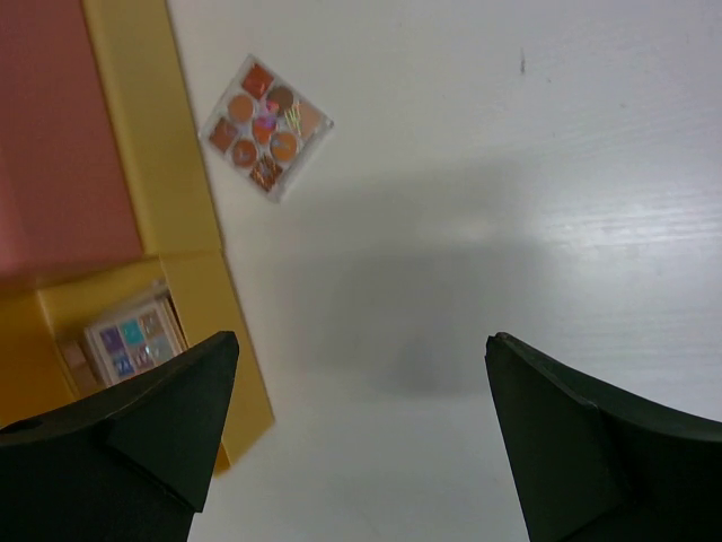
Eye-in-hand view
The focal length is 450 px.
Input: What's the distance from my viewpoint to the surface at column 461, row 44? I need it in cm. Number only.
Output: 25.8
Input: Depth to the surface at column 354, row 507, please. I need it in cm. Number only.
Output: 30.4
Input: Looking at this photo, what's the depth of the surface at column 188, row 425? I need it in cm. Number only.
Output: 10.7
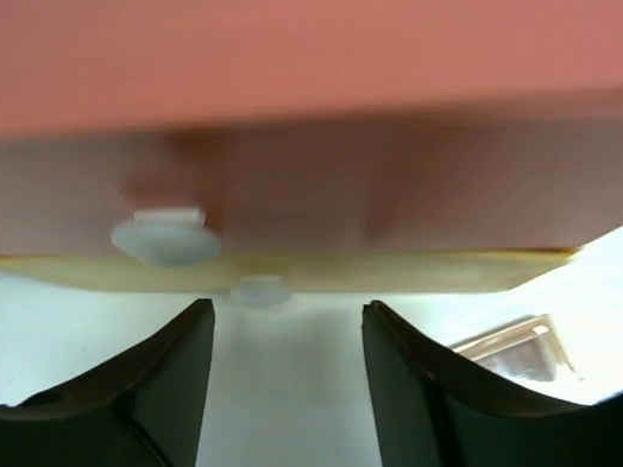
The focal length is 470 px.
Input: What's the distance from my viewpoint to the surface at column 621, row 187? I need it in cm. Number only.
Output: 7.8
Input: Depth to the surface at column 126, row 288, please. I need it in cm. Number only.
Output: 19.5
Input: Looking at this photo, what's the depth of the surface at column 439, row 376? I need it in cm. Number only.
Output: 8.7
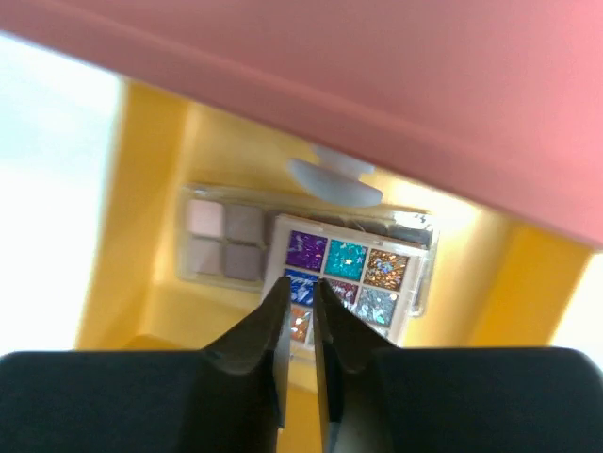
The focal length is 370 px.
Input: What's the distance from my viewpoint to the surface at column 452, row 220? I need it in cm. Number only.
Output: 18.6
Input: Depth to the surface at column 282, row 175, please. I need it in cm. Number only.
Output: 19.3
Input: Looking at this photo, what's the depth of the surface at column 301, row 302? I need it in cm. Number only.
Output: 18.4
